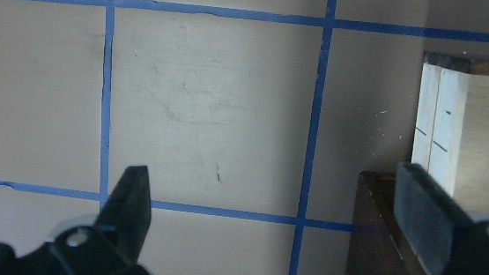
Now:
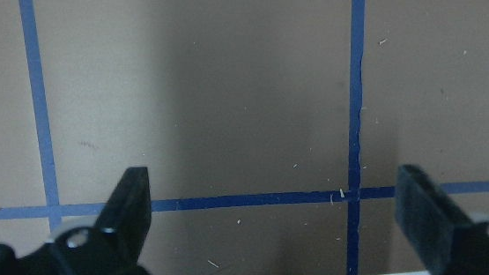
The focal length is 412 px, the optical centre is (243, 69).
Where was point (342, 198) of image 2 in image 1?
out of view
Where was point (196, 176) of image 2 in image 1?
[440, 12]
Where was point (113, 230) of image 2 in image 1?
on the gripper
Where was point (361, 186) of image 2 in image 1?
out of view
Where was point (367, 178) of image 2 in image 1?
out of view
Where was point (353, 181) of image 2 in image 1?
out of view
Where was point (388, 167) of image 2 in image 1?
out of view
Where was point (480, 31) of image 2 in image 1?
out of view
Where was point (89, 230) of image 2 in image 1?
on the gripper
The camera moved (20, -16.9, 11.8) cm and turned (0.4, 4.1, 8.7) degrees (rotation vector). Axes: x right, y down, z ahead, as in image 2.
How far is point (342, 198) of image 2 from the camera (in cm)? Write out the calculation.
Same point in image 1: out of view, so can't triangulate
Depth by eye ≈ 33.1 cm
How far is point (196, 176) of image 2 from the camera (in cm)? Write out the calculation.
Same point in image 1: (440, 12)
Lens distortion: small
Without the rotation = (440, 12) rotated by (-0.4, -4.1, -8.7) degrees = (395, -9)
Disparity in x = 395 - 196 = 199 px
Pixels from centre = 395 - 243 = 152 px
Depth = (focal length · move right - pixels from centre · move ahead) / disparity = (412 · 20 - 152 · 11.8) / 199 = (8240 - 1793.6) / 199 = 6446.4 / 199 = 32.4 cm
